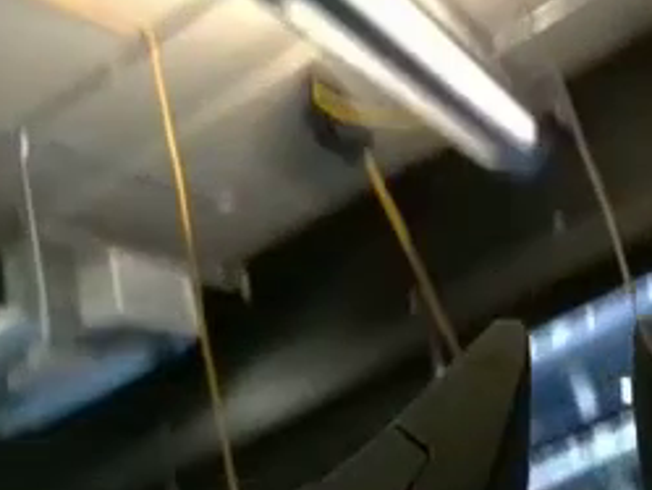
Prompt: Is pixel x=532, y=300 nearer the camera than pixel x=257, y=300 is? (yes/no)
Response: yes

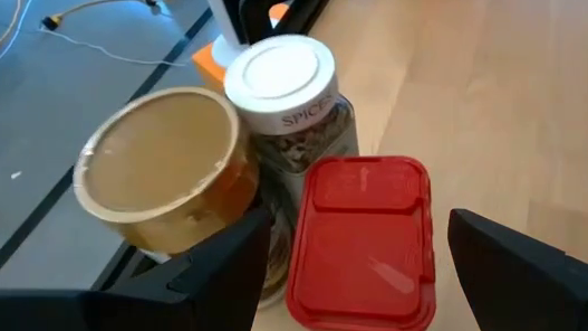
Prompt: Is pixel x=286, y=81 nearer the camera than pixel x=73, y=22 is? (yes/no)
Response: yes

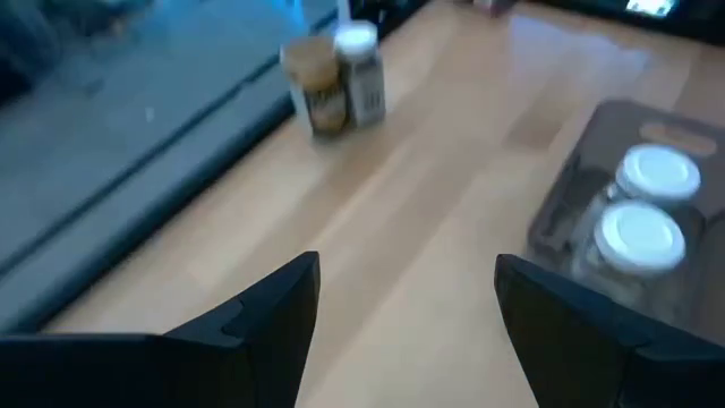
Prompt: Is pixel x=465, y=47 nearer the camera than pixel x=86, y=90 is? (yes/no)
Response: yes

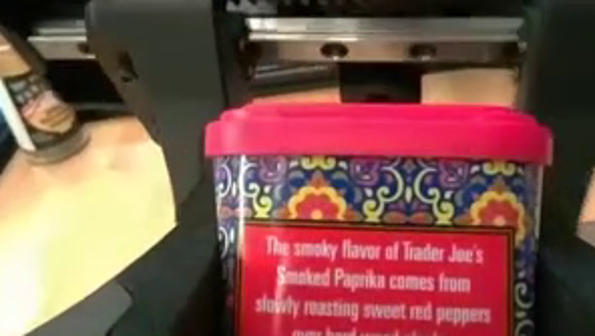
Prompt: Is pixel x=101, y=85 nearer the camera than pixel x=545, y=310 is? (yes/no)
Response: no

